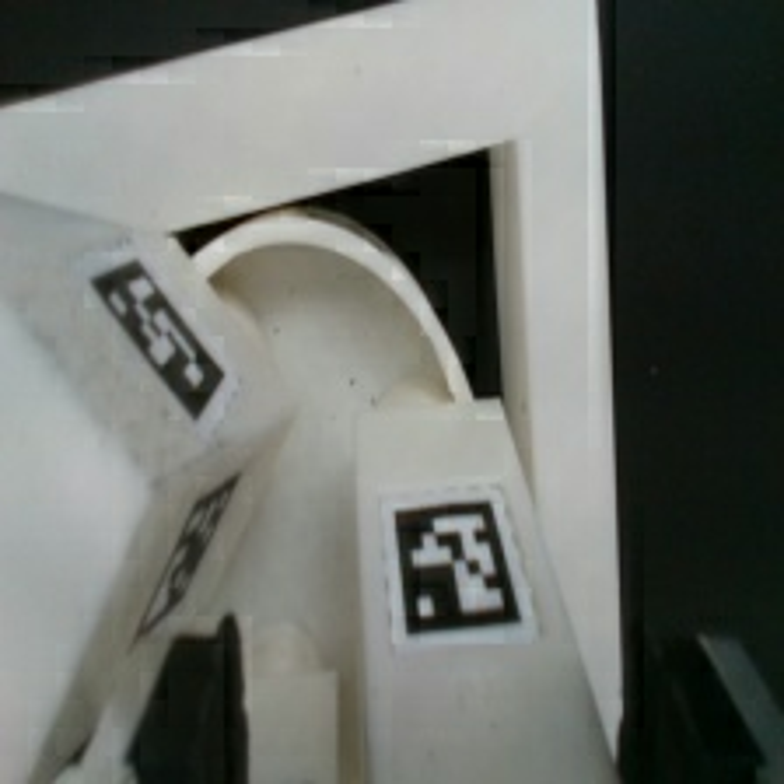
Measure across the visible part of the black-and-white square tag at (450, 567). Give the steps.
Physical span ≈ 2.4 cm
Edge pixels: (386, 573), (519, 562)
Span in the image = √((519 - 386)² + (573 - 562)²) = 133 px
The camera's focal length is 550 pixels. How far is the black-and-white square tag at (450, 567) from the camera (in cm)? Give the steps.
Depth = focal length · physical span / span in the image = 550 · 2.4 / 133 = 9.9 cm
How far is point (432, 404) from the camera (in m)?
0.14
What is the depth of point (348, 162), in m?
0.13
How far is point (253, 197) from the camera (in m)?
0.13
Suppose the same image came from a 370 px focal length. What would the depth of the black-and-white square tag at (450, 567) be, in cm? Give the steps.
Depth = focal length · physical span / span in the image = 370 · 2.4 / 133 = 6.7 cm
